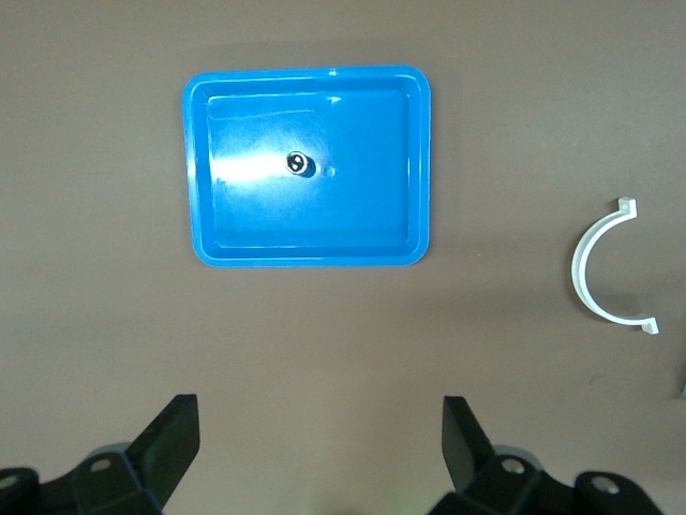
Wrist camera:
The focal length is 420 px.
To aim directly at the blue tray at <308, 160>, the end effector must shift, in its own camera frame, up.
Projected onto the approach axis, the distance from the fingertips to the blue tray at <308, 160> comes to 41.1 cm.
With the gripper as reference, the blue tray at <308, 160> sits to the left.
